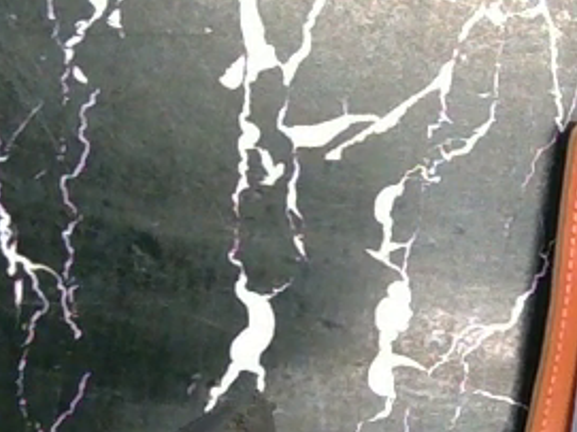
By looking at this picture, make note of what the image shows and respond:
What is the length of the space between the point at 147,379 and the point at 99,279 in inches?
1.00

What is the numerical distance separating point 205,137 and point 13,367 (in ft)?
0.22

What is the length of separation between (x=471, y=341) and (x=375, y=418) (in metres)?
0.03

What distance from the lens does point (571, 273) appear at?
217 mm

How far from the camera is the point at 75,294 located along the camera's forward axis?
0.21 m

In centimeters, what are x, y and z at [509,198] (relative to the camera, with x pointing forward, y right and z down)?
(22.3, 5.5, -0.4)

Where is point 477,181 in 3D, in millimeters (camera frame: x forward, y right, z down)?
(221, 46, -8)

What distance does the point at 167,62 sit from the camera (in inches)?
8.27

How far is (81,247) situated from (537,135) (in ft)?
0.36

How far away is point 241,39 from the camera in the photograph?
0.21 m

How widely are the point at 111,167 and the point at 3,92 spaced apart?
26 millimetres

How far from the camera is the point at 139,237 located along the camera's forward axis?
214 mm

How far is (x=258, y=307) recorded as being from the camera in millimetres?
219

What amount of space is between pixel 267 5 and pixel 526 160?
2.79 inches

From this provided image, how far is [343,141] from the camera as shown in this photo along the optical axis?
0.22 m

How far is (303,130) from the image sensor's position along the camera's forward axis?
0.706ft

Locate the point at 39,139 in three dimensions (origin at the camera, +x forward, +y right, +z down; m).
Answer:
(0.209, -0.051, -0.015)

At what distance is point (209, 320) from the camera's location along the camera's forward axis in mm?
218
